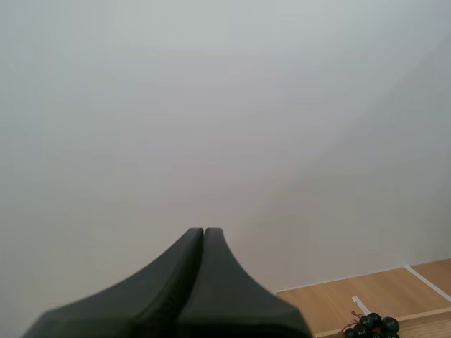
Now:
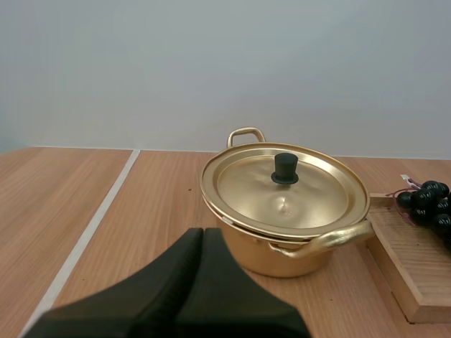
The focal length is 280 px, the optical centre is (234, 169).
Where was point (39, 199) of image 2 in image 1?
out of view
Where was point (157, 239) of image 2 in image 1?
out of view
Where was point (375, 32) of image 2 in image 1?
[299, 199]
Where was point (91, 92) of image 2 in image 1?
[90, 281]
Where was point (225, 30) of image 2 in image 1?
[191, 219]
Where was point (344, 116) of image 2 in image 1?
[295, 257]
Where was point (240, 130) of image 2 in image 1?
hidden
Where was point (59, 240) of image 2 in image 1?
out of view
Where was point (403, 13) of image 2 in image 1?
[314, 185]
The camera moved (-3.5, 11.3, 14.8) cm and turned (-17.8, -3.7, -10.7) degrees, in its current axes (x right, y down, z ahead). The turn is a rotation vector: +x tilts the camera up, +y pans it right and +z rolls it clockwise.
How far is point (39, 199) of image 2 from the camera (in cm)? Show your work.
Match in image 1: out of view, so can't triangulate
Estimated depth ≈ 36.6 cm
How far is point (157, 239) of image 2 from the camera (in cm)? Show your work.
Match in image 1: out of view, so can't triangulate
Estimated depth ≈ 31.4 cm
